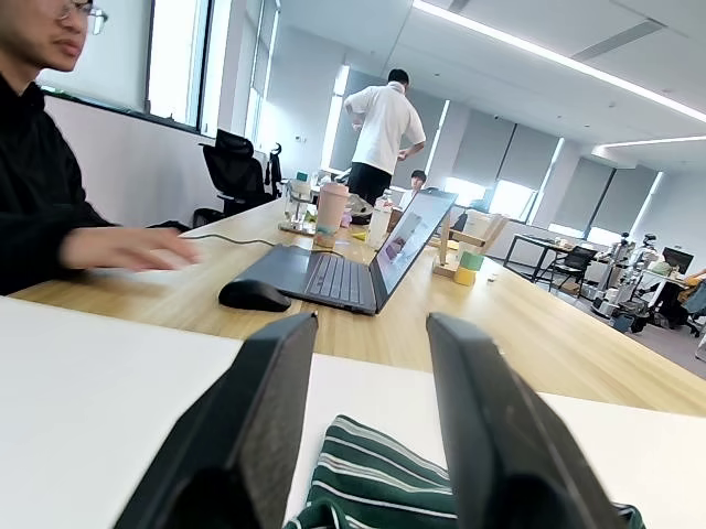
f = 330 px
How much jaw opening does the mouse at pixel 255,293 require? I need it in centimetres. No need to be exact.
Best guess: 4 cm.
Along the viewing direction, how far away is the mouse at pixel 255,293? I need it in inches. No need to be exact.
The depth is 17 in.
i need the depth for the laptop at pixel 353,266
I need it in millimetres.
754 mm, roughly.
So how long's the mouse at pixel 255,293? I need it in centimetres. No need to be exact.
Around 9 cm, longest side.
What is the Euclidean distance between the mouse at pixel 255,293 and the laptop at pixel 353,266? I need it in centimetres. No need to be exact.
Estimated: 34 cm.
